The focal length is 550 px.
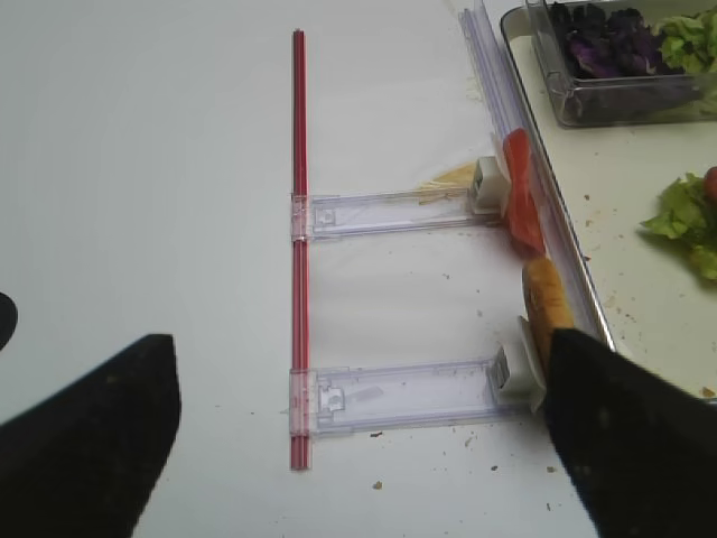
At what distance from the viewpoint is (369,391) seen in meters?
0.33

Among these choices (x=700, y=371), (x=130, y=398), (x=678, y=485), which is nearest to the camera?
(x=678, y=485)

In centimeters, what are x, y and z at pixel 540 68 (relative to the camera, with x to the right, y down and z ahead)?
(15.7, -15.1, 47.9)

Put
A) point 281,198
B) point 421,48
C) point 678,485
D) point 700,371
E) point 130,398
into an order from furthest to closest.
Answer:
1. point 421,48
2. point 281,198
3. point 700,371
4. point 130,398
5. point 678,485

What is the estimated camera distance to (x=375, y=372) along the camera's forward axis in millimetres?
339

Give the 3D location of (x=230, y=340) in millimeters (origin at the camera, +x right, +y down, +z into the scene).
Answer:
(-84, 63, 355)

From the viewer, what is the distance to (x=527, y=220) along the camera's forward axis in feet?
1.19

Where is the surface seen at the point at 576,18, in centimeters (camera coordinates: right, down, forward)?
(19.1, -19.8, 48.7)

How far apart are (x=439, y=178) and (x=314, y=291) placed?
13.4cm

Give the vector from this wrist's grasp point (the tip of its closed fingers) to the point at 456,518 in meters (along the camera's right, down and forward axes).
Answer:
(0.050, 0.118, 0.172)

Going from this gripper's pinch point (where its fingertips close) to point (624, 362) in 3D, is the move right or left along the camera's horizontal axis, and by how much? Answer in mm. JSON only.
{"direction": "right", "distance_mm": 46}

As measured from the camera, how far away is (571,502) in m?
0.29

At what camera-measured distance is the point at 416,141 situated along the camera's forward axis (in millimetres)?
446

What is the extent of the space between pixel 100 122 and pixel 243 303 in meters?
0.23

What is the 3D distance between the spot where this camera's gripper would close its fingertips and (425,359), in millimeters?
229

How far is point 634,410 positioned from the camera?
8.6 centimetres

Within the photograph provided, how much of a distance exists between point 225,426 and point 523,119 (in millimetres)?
323

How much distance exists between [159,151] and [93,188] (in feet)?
0.19

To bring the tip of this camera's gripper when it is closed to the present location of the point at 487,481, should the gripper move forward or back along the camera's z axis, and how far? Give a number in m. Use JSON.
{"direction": "forward", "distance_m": 0.181}

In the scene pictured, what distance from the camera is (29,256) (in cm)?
39.9

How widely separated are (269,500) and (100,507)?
23.7 centimetres

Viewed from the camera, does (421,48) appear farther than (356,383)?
Yes

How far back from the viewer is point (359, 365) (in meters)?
0.34

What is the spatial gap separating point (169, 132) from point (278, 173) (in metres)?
0.11

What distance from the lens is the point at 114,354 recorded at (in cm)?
35.4

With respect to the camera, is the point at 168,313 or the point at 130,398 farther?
the point at 168,313
